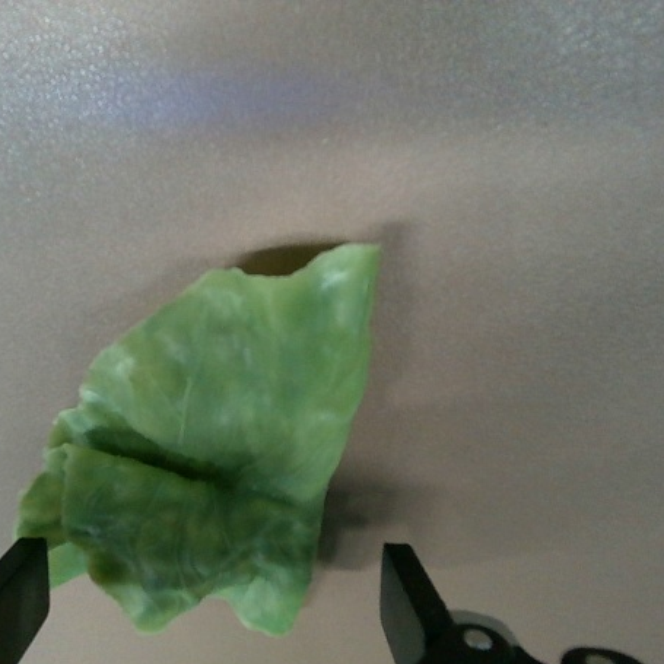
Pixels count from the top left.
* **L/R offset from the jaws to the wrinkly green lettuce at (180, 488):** left: 0.7 centimetres
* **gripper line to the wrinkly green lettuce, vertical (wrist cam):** up: 3.3 centimetres
